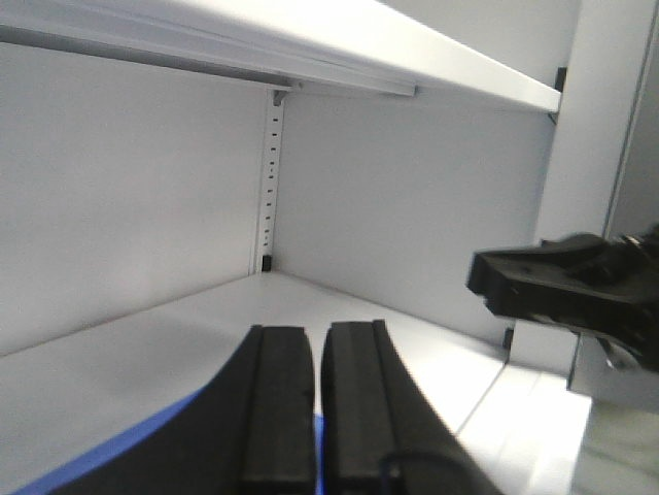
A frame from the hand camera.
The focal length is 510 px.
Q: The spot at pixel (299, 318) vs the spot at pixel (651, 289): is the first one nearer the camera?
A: no
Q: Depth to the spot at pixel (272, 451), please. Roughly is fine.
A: 7 centimetres
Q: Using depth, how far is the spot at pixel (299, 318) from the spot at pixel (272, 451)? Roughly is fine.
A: 54 centimetres
